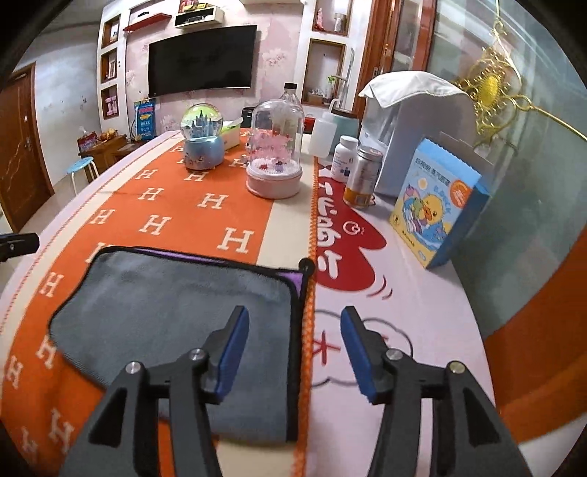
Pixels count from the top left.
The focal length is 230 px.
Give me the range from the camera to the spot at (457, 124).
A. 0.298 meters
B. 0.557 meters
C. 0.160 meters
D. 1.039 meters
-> A.
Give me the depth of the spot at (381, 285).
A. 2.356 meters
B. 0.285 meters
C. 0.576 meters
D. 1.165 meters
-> B.
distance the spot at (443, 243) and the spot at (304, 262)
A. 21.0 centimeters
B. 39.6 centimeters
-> A.
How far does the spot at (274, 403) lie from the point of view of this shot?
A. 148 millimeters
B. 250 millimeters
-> A.
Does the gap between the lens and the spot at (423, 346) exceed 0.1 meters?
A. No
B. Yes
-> B.
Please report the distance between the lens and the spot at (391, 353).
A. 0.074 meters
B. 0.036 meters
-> A.
